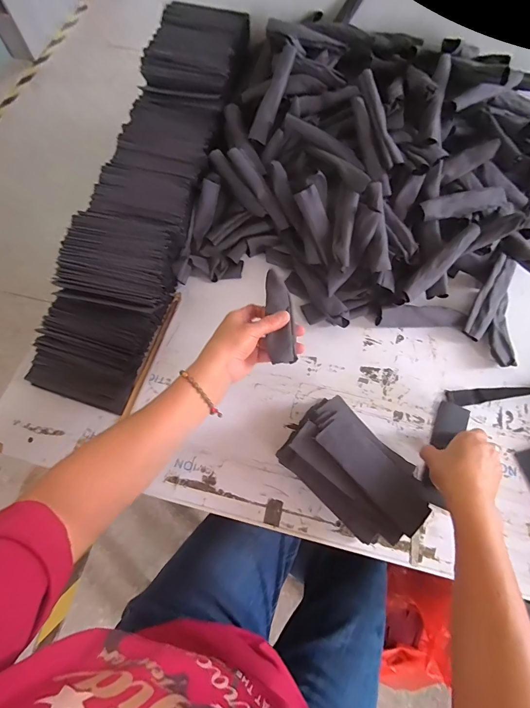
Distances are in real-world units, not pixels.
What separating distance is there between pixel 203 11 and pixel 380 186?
1.730 ft

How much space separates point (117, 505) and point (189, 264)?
1.248ft

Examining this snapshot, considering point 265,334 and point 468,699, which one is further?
point 265,334

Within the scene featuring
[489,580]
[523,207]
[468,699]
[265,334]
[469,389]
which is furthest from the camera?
[523,207]

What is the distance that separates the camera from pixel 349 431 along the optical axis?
45.9cm

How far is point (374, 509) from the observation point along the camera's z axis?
419 millimetres

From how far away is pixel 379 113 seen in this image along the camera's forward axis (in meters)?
0.539

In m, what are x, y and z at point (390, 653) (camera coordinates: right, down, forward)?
(0.319, 0.758, 0.891)

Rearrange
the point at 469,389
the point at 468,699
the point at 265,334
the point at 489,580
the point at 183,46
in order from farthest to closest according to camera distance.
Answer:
the point at 183,46
the point at 469,389
the point at 265,334
the point at 489,580
the point at 468,699

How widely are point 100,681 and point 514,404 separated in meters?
0.590

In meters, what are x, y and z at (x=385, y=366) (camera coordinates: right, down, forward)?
(0.193, 0.020, 0.560)

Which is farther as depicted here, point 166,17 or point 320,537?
point 166,17

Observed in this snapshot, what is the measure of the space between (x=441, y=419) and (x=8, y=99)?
2.748 meters

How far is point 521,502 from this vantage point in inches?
19.14

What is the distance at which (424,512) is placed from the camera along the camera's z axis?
40.8cm

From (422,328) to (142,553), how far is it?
3.815 feet

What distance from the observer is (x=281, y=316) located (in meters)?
0.462

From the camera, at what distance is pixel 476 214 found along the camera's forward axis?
0.598 metres

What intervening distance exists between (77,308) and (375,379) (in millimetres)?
478

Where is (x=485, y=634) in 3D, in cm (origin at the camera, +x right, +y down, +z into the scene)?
(18.7, 23.8, 29.9)

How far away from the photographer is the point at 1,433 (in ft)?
1.701

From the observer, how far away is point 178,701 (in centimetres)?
24.7

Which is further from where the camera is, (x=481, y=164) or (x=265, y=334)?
(x=481, y=164)
